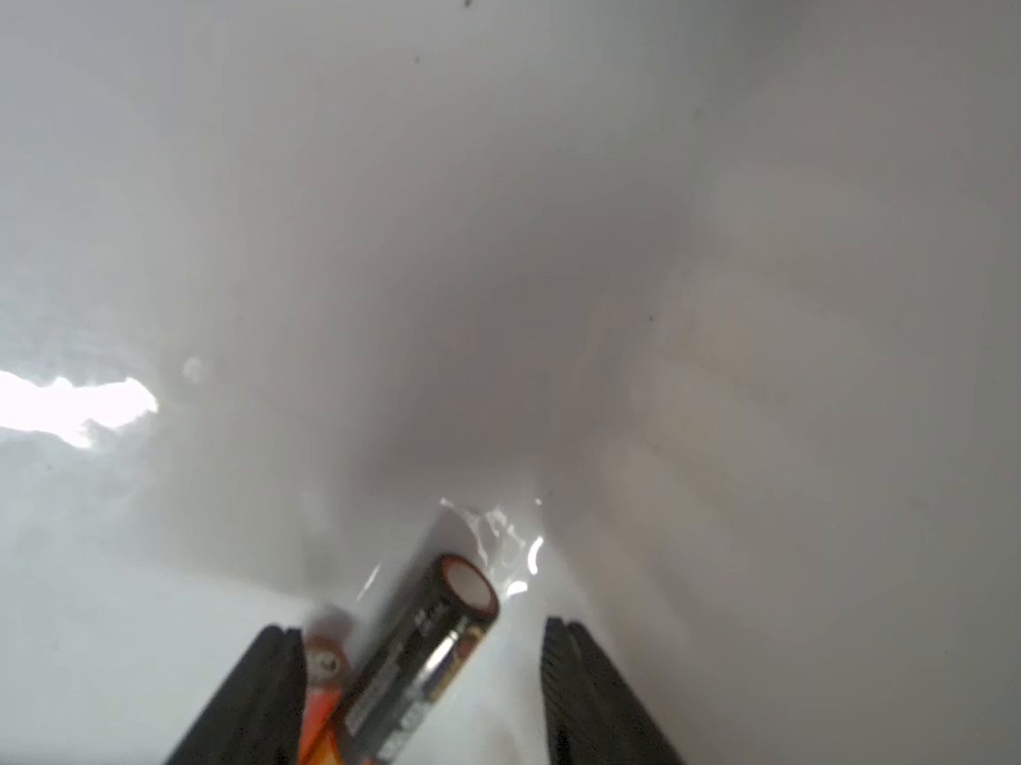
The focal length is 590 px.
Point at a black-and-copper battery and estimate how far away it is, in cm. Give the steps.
Pixel: (434, 630)
Opposite edges: (361, 665), (427, 712)
Size in the image = sqrt((427 - 361)^2 + (712 - 665)^2) = 81 px
Physical size ≈ 1.4 cm
Depth = focal length * physical size / size in the image = 590 * 1.4 / 81 = 10.2 cm
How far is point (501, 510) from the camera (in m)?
0.109
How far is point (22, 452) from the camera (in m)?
0.087
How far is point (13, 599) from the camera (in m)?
0.095
